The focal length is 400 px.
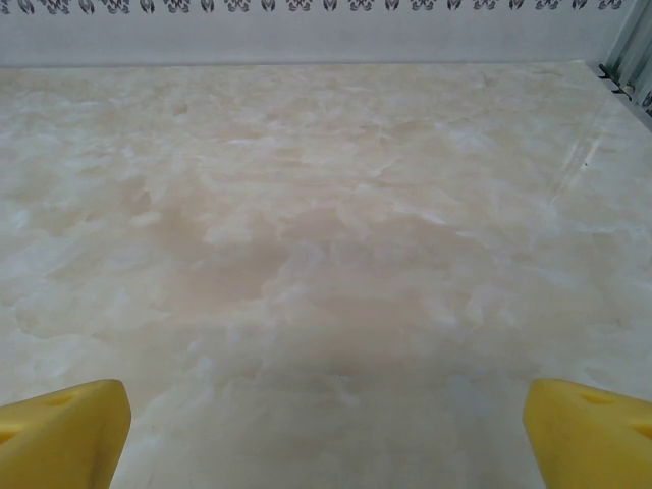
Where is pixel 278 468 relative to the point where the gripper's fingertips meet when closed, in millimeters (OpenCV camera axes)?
(-19, 49, 60)

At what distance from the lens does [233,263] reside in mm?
221

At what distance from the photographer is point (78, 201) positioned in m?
0.258

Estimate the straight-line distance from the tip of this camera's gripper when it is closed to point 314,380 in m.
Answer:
0.086

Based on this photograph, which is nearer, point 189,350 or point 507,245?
point 189,350

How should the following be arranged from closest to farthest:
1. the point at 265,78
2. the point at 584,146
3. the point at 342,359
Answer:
the point at 342,359 → the point at 584,146 → the point at 265,78

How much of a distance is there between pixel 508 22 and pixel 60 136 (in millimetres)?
423

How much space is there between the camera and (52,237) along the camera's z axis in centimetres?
23.6

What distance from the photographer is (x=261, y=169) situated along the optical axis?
10.93 inches

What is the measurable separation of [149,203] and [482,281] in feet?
0.676

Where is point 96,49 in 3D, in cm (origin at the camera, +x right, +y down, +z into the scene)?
(-23.9, -20.7, 41.1)

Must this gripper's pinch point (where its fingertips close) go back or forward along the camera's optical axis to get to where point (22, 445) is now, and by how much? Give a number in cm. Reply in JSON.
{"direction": "back", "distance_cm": 2.9}

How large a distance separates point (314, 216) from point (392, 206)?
0.050m

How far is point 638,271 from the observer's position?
214 mm

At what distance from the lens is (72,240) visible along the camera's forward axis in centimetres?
23.4

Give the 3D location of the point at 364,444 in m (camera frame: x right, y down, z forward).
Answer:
(0.015, 0.078, 0.158)

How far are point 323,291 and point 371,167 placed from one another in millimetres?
109

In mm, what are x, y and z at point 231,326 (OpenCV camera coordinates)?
(-46, 38, 195)

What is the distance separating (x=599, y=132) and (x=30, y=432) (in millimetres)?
371

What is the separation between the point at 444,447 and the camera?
0.157 metres

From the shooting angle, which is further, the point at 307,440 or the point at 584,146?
the point at 584,146

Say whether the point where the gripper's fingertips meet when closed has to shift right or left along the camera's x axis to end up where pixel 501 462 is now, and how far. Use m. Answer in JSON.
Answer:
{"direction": "right", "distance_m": 0.067}

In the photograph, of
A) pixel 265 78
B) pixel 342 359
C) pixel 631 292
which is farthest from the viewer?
pixel 265 78

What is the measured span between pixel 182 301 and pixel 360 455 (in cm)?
11.4

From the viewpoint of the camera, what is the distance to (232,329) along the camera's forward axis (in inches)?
7.63

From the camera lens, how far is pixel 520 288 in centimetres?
20.7
